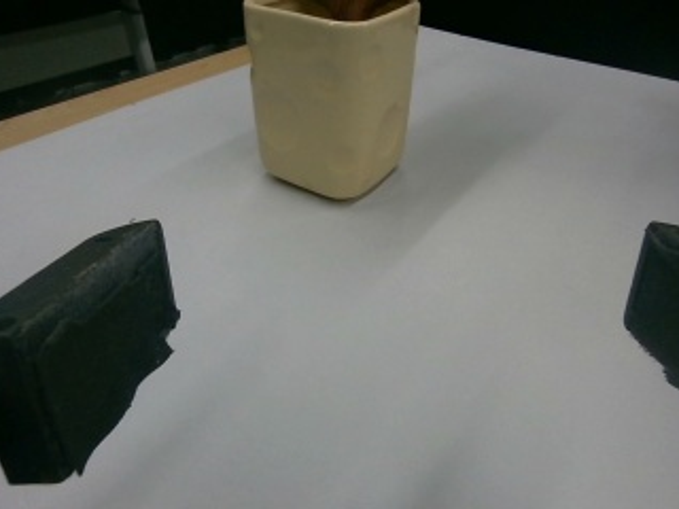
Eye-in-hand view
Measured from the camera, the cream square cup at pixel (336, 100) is 251 mm away.
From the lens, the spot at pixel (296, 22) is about 237 mm away.
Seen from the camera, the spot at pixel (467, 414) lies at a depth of 184 mm.
